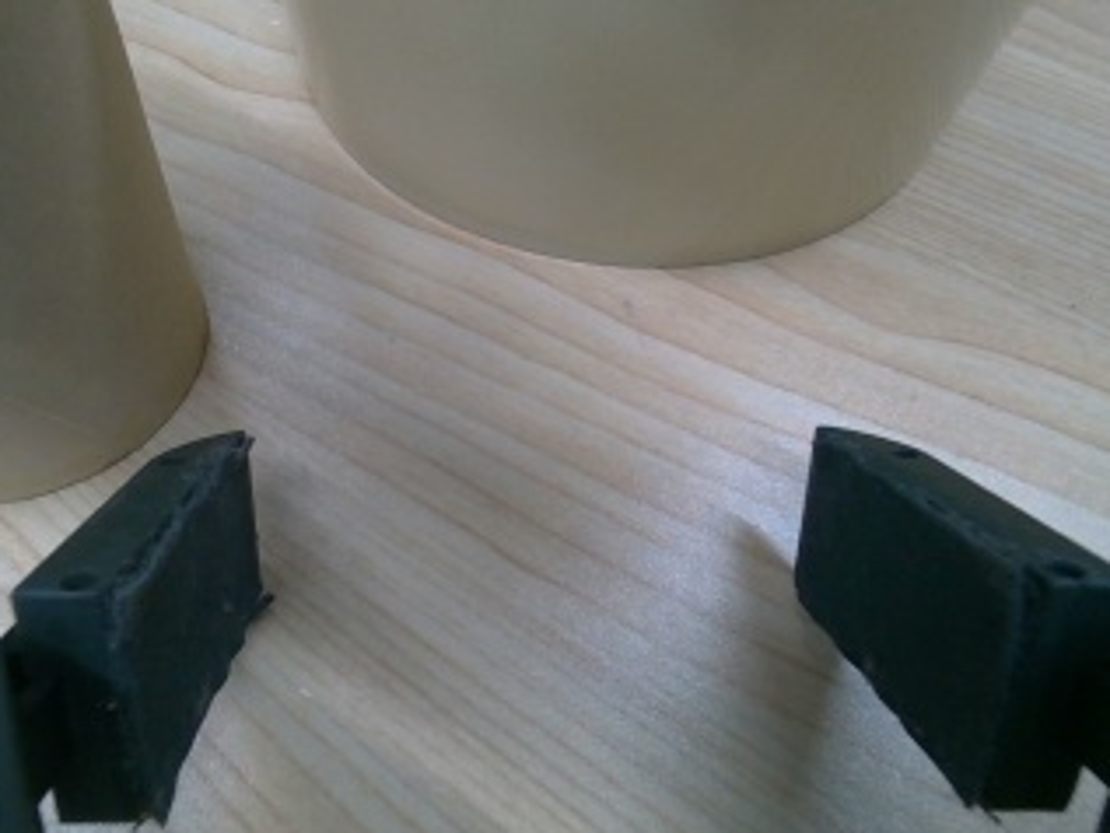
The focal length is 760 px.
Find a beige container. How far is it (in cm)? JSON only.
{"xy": [642, 131], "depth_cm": 10.8}
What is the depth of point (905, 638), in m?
0.072
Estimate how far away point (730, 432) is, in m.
0.115
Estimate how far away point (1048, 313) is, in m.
0.126
